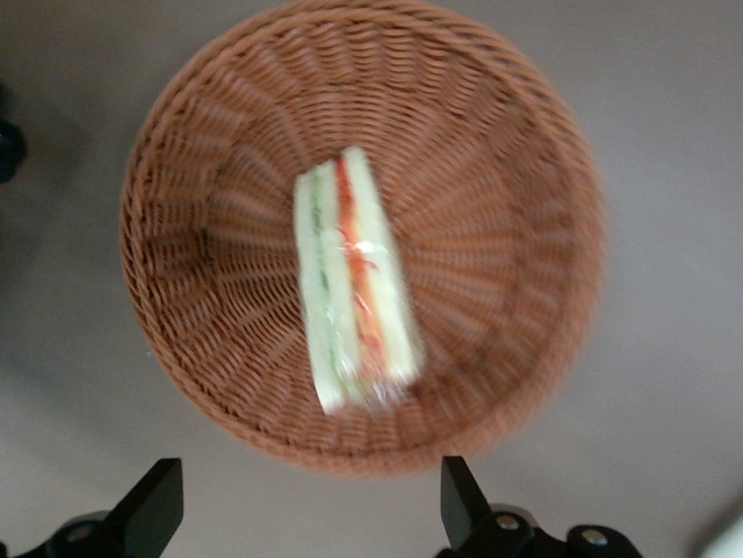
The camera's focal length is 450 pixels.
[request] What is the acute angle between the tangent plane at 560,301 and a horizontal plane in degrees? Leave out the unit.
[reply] 53
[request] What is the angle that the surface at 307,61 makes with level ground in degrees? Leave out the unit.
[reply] 52
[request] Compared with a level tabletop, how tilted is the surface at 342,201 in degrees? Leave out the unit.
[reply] 47
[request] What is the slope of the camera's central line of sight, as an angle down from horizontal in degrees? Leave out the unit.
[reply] 76
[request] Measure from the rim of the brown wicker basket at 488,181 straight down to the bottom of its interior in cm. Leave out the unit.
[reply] 4.7
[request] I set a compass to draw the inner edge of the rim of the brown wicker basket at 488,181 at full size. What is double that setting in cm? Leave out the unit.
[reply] 27.6
